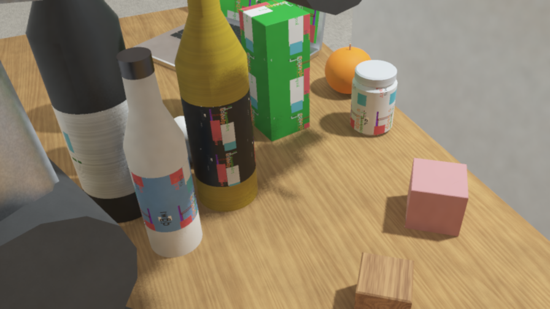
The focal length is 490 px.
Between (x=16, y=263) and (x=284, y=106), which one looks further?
(x=284, y=106)

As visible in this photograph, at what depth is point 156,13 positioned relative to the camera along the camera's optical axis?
1131mm

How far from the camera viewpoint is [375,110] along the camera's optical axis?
2.239 feet

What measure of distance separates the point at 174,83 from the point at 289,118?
26.3 cm

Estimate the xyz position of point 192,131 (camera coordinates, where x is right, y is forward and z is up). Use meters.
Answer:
(-0.091, 0.543, 0.025)

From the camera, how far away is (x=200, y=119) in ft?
1.718

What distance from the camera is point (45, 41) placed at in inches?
17.89

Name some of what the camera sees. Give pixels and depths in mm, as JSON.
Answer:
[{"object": "cube", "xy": [384, 282], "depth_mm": 449}, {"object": "box", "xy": [277, 66], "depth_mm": 649}, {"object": "jar", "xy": [373, 97], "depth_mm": 671}]

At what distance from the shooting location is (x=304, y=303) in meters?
0.493

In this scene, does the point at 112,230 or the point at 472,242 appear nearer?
the point at 112,230

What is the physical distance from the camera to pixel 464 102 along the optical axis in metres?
1.008

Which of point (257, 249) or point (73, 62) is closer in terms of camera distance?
point (73, 62)

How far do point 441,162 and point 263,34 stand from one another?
26.5 cm

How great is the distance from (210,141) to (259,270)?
149mm

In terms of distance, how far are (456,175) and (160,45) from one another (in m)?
0.642

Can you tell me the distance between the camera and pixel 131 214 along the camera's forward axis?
1.938 ft

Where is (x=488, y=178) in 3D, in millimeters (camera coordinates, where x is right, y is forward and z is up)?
(431, 998, -49)

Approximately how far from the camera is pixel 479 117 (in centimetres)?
97.6
